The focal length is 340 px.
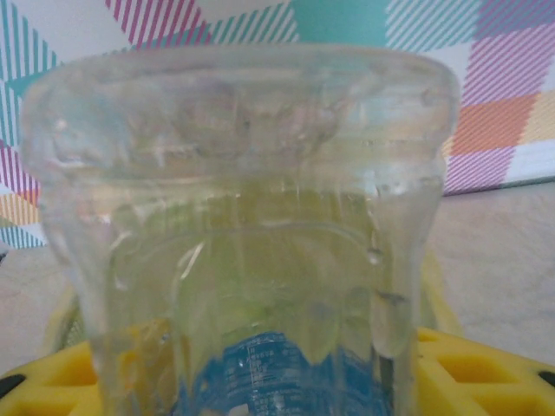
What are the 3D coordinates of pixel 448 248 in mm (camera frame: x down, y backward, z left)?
(57, -495, -256)

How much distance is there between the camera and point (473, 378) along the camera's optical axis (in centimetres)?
7.0

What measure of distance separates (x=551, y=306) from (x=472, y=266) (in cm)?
9.5

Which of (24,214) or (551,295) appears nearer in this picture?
(551,295)

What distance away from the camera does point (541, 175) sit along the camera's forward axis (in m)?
0.52

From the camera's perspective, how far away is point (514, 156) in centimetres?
48.6

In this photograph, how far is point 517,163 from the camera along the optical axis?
1.631ft

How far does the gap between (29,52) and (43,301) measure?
1.543 feet

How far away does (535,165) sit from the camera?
0.50m

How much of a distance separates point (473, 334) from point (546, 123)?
0.29 m

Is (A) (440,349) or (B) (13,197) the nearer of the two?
(A) (440,349)

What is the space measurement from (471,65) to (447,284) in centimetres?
28.0

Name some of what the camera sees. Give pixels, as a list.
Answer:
- clear bottle (243, 234)

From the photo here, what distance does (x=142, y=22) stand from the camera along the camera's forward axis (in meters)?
0.34

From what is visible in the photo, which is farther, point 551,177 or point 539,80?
point 551,177

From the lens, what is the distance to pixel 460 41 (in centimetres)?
35.2

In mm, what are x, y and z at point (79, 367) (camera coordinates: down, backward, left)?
(32, -68, 39)

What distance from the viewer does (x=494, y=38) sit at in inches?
13.77
